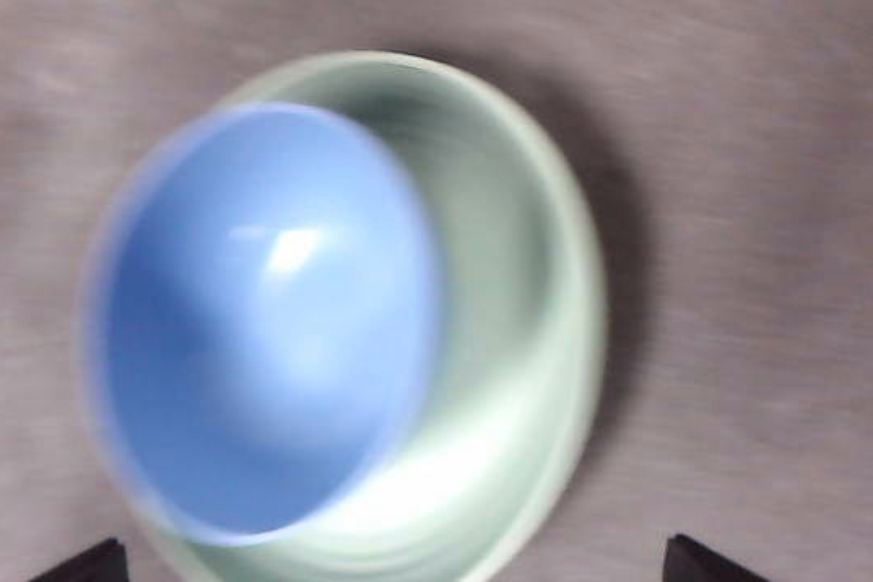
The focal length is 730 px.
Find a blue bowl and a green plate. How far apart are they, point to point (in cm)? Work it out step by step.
Blue bowl: pixel (264, 321), depth ≈ 29.4 cm
Green plate: pixel (452, 508), depth ≈ 25.7 cm
Gap in the image plane ≈ 10.0 cm
Depth gap = 29.4 − 25.7 = 3.7 cm
Distance = √(gap in the image plane² + depth gap²) = √(10.0² + 3.7²) = 10.7 cm
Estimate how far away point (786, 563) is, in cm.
21.0
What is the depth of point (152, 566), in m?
0.329
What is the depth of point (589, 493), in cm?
23.7
